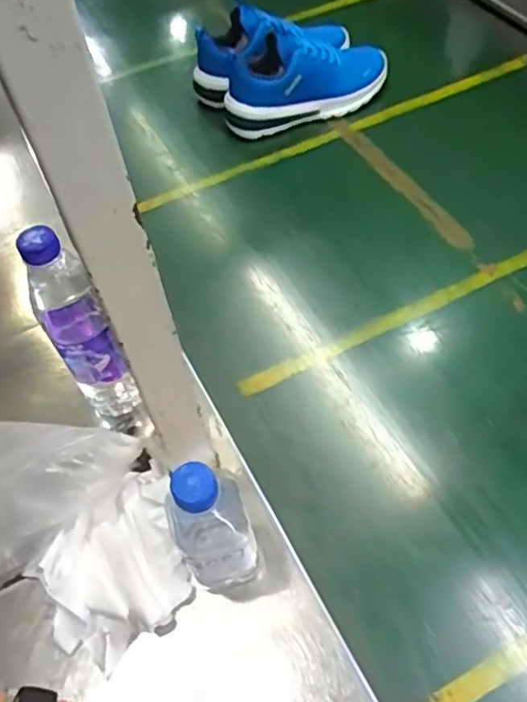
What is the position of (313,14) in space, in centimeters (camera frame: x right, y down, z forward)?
(8.0, -53.8, 101.9)

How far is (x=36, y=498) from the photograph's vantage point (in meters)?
0.53

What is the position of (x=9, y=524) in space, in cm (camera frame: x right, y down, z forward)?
(-22.2, 15.2, 54.4)

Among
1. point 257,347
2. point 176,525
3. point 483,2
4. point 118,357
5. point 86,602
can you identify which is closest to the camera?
point 176,525

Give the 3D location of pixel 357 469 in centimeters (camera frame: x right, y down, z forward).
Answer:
(9.2, 11.6, 61.2)

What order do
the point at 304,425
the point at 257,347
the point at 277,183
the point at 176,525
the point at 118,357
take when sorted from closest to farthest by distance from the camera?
the point at 176,525 → the point at 118,357 → the point at 304,425 → the point at 257,347 → the point at 277,183

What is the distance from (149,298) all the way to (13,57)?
16.7 cm

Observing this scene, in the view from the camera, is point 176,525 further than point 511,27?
No

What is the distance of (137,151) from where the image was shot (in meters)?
0.92

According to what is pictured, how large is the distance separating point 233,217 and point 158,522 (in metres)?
0.49

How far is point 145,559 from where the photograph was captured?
0.54 metres

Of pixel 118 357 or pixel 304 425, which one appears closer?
pixel 118 357

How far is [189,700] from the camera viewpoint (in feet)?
1.62

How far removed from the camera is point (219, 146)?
38.36 inches

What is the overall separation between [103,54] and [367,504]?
0.92m

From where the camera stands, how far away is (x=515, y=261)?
0.76 meters

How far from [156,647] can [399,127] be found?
792 mm

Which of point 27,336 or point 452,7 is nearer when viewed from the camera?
point 27,336

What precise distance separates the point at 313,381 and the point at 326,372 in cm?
2.0

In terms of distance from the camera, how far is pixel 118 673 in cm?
50.9

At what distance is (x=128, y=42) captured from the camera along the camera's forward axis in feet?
3.82

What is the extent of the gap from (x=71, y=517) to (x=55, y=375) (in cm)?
22.3

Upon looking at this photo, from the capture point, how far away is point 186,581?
0.53 metres
